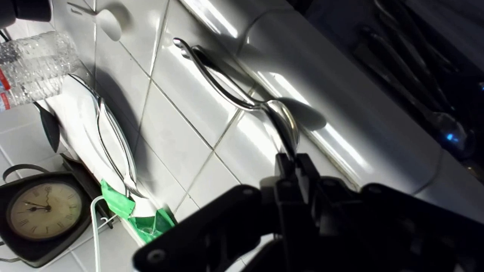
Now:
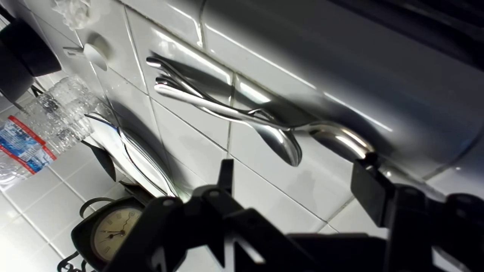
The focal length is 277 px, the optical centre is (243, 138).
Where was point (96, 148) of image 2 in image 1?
[47, 113]
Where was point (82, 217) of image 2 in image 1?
[4, 181]
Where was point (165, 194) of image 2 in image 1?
[121, 178]
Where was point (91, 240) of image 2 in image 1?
[8, 208]
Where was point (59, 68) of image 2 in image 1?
[48, 20]
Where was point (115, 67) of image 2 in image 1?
[125, 40]
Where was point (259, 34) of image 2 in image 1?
[291, 61]
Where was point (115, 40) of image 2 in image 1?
[141, 18]
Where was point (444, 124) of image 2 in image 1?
[408, 169]
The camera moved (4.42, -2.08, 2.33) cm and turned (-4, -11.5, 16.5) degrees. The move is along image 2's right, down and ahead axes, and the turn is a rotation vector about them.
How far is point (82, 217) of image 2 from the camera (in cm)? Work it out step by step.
Same point in image 1: (4, 181)
Lens distortion: small
Without the rotation = (4, 181) rotated by (4, 11.5, -16.5) degrees = (105, 207)
Shift in x = 105 - 82 = 23 px
Pixels from centre = 105 - 243 = -138 px
Depth = (focal length × move right - pixels from centre × move ahead) / shift = (277 × 4.42 - (-138) × 2.33) / 23 = (1224.34 - (-321.54)) / 23 = 1545.88 / 23 = 67.2 cm
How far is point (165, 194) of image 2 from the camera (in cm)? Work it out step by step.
Same point in image 1: (121, 178)
Lens distortion: small
Without the rotation = (121, 178) rotated by (4, 11.5, -16.5) degrees = (195, 180)
Shift in x = 195 - 165 = 30 px
Pixels from centre = 195 - 243 = -48 px
Depth = (focal length × move right - pixels from centre × move ahead) / shift = (277 × 4.42 - (-48) × 2.33) / 30 = (1224.34 - (-111.84)) / 30 = 1336.18 / 30 = 44.5 cm
